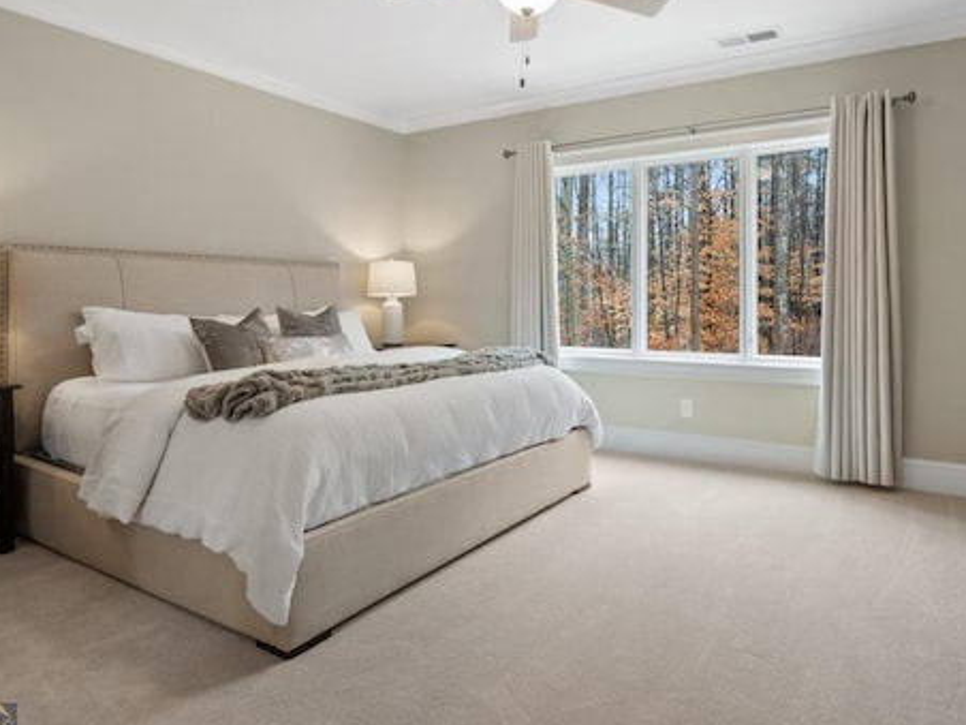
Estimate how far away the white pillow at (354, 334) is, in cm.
438.3
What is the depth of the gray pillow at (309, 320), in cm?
381.2
